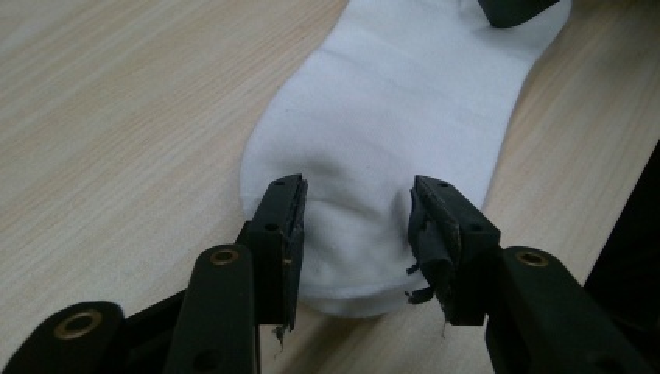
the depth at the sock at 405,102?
12.7 centimetres
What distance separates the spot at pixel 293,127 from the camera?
10.9 centimetres
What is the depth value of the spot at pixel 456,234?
7.1 centimetres
